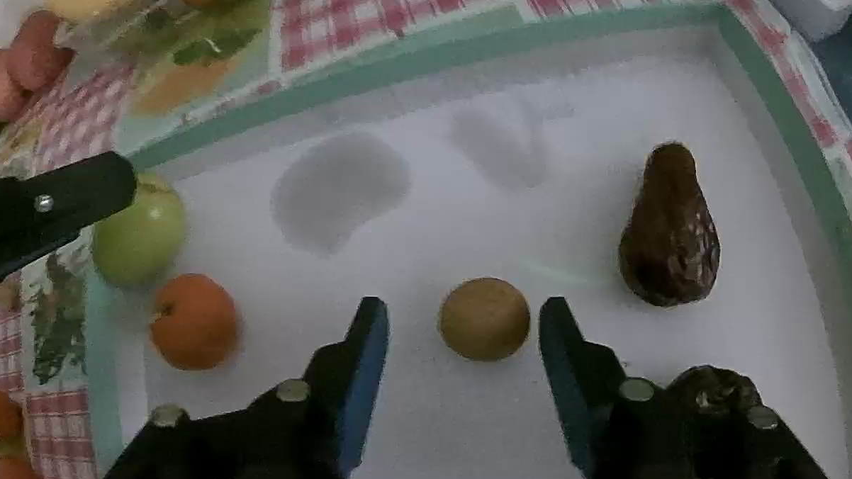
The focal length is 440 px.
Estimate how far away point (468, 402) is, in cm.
13.1
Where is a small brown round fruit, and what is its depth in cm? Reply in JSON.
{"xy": [483, 317], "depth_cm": 12.1}
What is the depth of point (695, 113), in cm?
16.1
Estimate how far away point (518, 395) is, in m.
0.130
